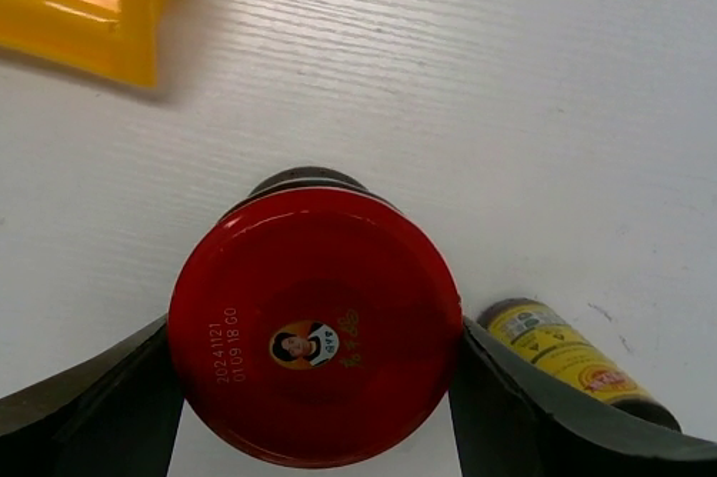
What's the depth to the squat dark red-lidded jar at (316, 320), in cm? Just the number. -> 12.0
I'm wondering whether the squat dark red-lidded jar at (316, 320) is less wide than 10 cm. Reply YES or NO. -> YES
